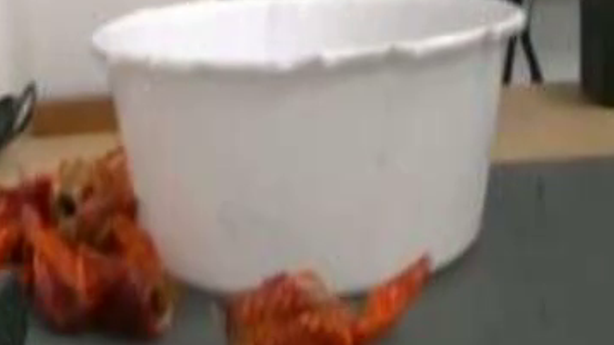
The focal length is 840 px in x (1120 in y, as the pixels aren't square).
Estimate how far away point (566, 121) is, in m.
0.659
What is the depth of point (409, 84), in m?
0.358
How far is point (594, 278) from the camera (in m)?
0.399
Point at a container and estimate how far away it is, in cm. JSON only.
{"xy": [307, 133], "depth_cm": 35.5}
